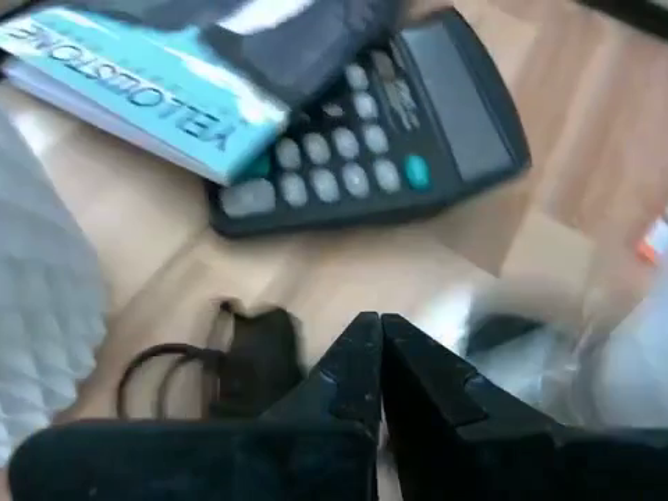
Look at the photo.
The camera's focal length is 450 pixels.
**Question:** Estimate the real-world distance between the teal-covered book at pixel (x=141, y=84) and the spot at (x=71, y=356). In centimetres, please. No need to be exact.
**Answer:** 12 cm

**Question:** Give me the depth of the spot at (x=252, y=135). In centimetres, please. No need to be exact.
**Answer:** 19 cm

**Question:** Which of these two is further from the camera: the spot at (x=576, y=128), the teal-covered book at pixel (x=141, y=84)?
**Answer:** The spot at (x=576, y=128)

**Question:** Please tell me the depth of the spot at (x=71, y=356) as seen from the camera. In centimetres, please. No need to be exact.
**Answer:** 14 cm

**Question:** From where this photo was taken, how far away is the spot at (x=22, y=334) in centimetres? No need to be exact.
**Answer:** 11 cm

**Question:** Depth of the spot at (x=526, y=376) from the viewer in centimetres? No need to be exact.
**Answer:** 19 cm

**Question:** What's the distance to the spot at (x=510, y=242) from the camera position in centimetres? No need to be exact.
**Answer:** 23 cm

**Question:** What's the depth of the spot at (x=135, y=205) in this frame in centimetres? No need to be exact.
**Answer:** 20 cm

